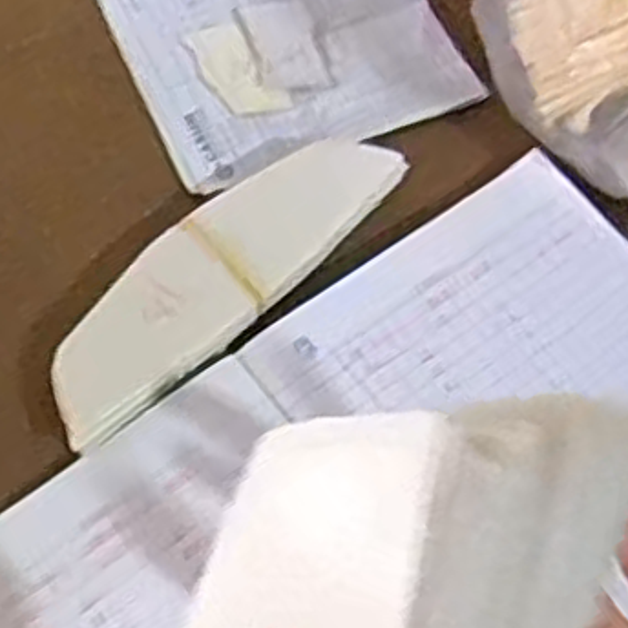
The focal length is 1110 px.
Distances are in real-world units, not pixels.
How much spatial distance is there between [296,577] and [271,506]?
0.042ft

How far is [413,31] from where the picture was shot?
21.23 inches

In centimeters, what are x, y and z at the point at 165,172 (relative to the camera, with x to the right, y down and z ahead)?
(-6.6, -6.3, 49.0)

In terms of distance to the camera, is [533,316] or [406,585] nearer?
[406,585]

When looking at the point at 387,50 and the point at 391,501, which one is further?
the point at 387,50

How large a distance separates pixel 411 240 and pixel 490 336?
0.053 metres

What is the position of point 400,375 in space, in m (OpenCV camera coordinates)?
(0.035, 0.024, 0.448)

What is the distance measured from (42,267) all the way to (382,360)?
0.148 metres

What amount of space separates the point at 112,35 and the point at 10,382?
0.182 metres

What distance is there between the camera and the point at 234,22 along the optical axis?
53.0cm

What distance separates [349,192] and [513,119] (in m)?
0.097

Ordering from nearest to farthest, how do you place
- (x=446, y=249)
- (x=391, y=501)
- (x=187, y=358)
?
(x=391, y=501)
(x=187, y=358)
(x=446, y=249)

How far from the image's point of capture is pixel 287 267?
0.455m

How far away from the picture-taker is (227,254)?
45.3 cm

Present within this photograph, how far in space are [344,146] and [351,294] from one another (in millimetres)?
69

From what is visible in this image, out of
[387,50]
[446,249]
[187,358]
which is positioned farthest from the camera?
[387,50]

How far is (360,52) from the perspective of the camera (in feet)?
1.742

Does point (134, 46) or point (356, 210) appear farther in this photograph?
point (134, 46)

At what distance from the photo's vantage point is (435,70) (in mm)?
529

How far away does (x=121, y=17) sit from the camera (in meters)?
0.523

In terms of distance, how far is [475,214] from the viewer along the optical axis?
48.6 cm

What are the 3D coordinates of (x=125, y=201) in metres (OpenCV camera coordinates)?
(-0.083, -0.049, 0.481)

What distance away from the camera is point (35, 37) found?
20.33 inches
